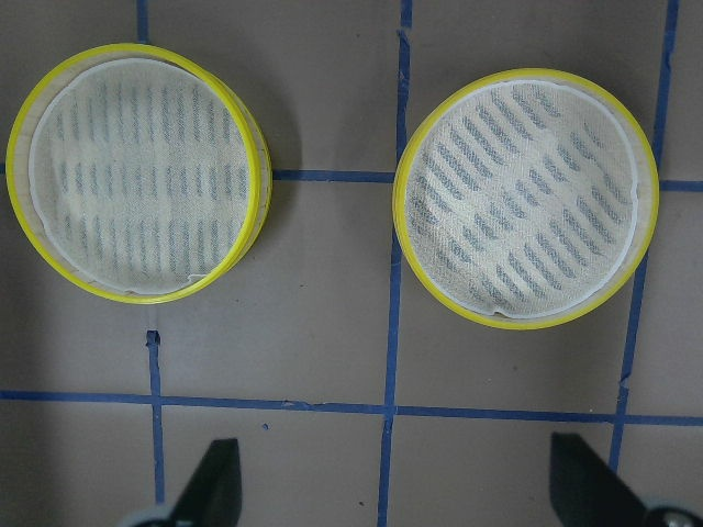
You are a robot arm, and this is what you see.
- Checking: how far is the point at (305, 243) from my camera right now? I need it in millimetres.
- 492 millimetres.
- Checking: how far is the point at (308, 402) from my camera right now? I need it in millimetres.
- 521 millimetres.
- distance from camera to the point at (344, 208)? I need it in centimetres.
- 49 centimetres.
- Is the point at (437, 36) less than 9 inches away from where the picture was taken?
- No.
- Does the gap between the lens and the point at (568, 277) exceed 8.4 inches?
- Yes.
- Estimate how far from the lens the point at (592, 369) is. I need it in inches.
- 20 inches.
